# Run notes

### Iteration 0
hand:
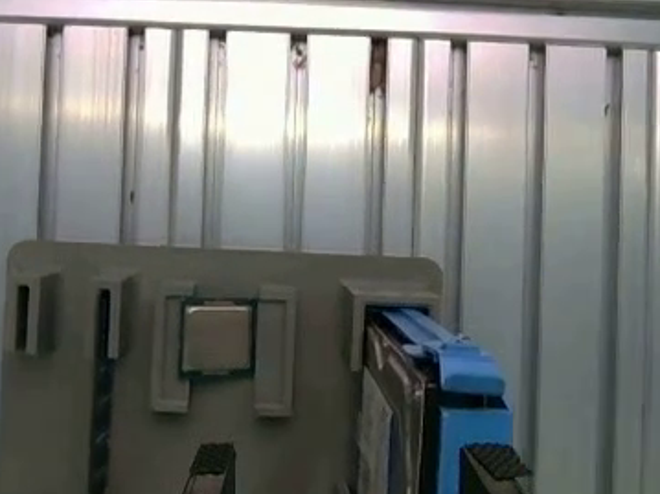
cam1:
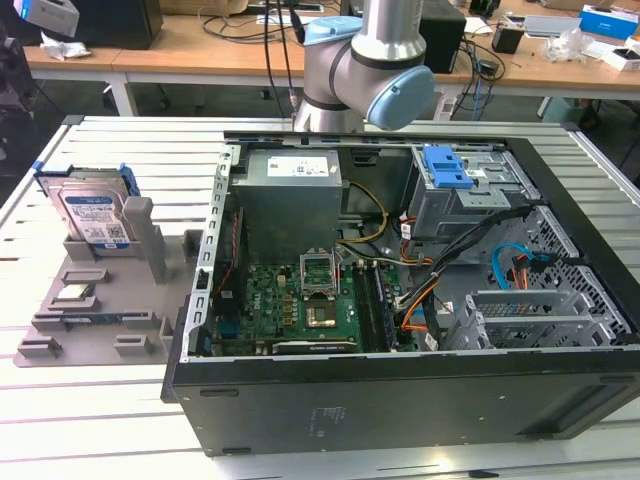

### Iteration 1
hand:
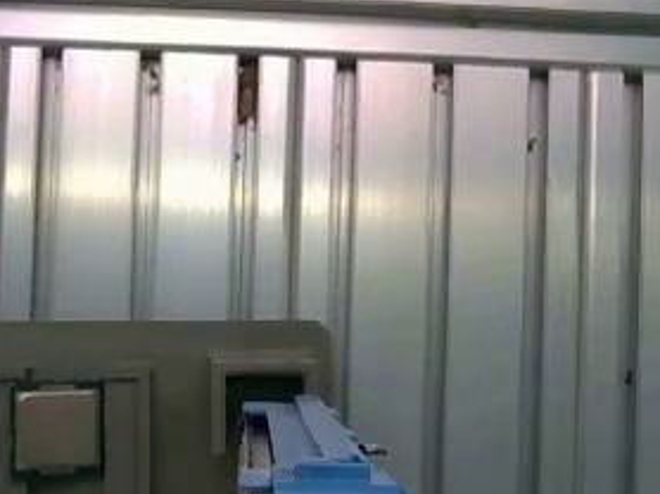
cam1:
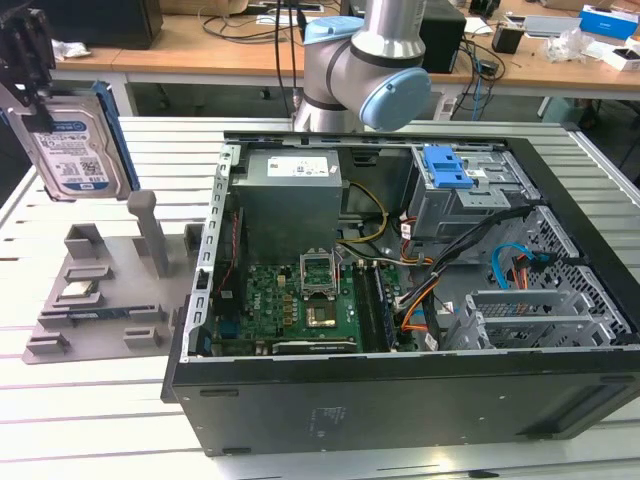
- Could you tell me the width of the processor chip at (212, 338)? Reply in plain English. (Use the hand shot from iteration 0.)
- Somewhere near 3.1 cm.
